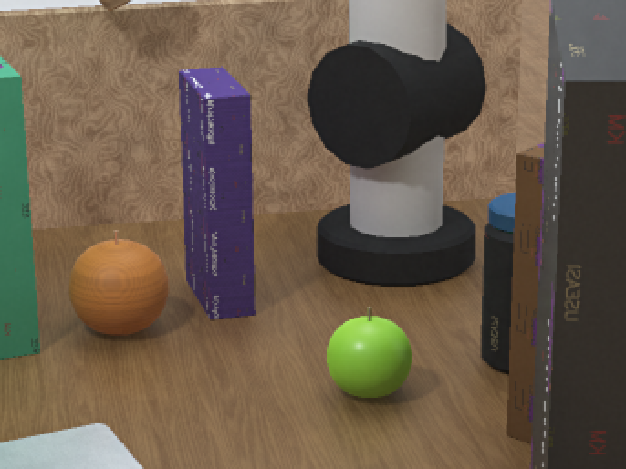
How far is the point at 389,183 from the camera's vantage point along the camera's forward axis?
4.618 ft

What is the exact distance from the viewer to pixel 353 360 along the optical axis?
1175 mm

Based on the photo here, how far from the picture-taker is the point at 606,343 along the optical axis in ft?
2.782

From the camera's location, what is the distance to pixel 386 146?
4.504ft

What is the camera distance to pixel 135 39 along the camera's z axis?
5.545 ft

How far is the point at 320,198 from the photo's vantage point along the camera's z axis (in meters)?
1.783

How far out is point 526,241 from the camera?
109.2 cm
